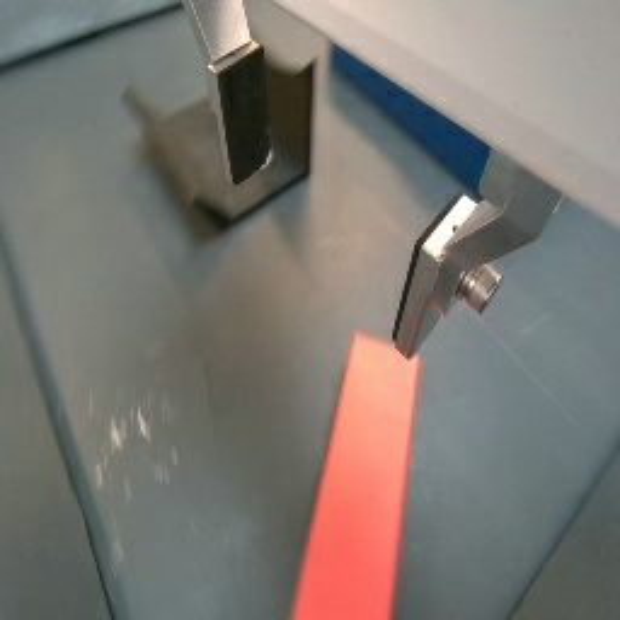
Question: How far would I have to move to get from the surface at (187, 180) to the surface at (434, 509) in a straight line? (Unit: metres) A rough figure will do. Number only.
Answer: 0.22

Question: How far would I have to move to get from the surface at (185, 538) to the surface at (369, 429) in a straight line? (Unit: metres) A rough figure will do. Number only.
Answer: 0.10

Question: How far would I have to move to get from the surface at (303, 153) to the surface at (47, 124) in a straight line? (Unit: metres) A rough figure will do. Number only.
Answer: 0.24

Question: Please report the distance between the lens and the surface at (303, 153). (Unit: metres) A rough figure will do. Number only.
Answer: 0.31

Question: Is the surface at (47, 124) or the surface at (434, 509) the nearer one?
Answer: surface at (434, 509)

